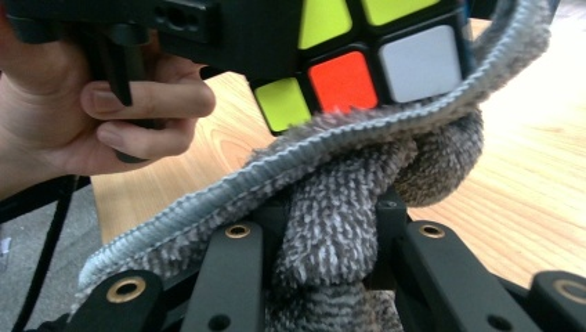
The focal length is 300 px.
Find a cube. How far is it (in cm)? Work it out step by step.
Pixel: (358, 56)
Endpoints: (316, 94), (370, 76)
Span in the image = sqrt((370 - 316)^2 + (94 - 76)^2) = 57 px
Actual span ≈ 1.4 cm
Depth = focal length * actual span / span in the image = 300 * 1.4 / 57 = 7.4 cm
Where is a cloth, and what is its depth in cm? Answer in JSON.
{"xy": [332, 228], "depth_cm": 6.8}
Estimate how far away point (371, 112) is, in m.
0.078
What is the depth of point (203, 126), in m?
0.346
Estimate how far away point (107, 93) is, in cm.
13.5
